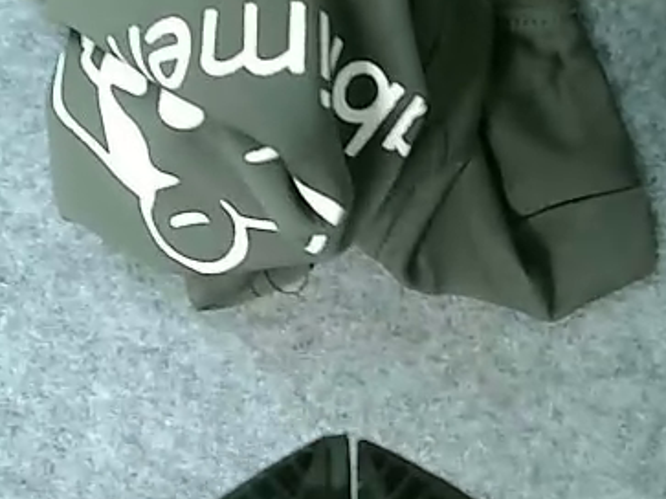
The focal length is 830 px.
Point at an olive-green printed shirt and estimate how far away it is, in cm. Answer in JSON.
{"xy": [305, 79], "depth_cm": 14.8}
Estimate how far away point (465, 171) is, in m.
0.21
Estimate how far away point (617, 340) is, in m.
0.23
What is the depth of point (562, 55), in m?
0.21
